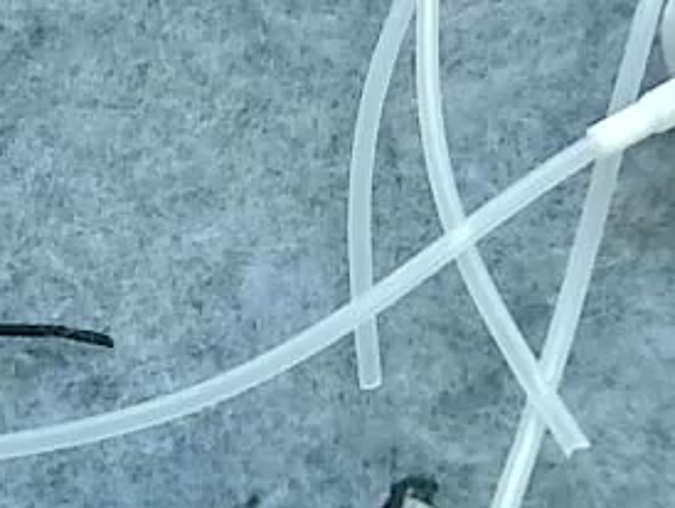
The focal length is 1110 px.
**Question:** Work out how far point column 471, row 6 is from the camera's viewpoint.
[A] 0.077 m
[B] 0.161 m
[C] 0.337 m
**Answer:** [B]

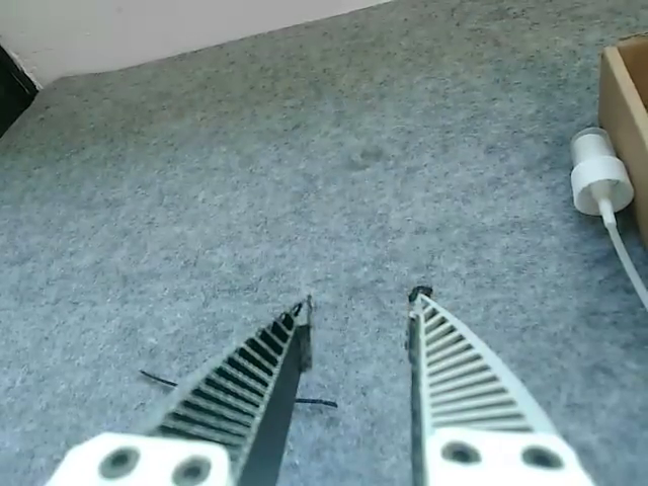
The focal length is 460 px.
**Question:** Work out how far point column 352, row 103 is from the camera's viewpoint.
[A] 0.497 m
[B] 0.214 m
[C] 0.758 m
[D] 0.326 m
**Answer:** [D]

